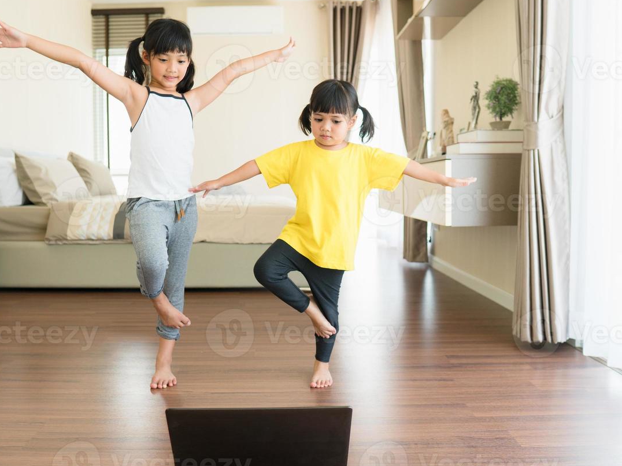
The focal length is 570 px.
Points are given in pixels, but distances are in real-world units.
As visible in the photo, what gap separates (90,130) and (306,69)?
2.55 metres

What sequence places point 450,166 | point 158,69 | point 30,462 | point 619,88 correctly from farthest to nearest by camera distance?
point 450,166, point 619,88, point 158,69, point 30,462

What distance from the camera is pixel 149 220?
178cm

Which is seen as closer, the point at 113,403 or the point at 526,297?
the point at 113,403

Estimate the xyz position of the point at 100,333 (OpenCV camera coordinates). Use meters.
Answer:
(-1.00, 0.48, 2.63)

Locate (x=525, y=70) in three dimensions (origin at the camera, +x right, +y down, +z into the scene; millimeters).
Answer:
(892, -683, 2425)

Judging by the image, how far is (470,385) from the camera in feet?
6.66

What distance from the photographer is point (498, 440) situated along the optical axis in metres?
1.59

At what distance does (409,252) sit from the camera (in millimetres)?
4975

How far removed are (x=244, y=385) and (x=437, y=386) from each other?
0.67 metres

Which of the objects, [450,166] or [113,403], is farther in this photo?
[450,166]

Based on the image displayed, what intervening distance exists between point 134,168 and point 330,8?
5097mm

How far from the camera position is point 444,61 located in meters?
4.40

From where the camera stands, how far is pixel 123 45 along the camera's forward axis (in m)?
6.27

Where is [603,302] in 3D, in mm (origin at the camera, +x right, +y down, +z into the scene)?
(1132, 271, 2301)

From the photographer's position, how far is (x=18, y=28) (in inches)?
177

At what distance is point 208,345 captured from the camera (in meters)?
2.46

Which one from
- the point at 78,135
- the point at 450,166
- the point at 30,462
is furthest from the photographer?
the point at 78,135

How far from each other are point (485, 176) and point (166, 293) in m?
1.63

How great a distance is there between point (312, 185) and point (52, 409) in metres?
1.09

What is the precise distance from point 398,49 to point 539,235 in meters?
2.77

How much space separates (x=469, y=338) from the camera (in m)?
2.64
